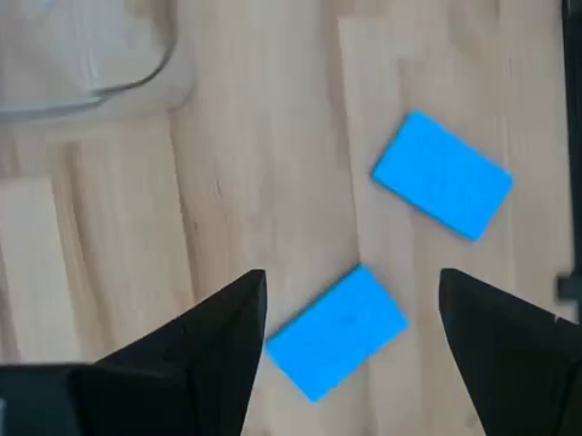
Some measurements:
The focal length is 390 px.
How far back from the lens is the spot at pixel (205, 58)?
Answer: 12.1 inches
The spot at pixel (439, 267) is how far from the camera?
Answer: 12.9 inches
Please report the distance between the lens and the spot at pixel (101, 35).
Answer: 11.9 inches
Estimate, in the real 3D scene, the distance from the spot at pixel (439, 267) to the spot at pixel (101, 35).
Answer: 12.7 inches
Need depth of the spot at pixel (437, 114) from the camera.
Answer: 12.5 inches
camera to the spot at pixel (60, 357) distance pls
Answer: 12.5 inches
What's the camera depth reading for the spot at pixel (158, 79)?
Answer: 12.1 inches
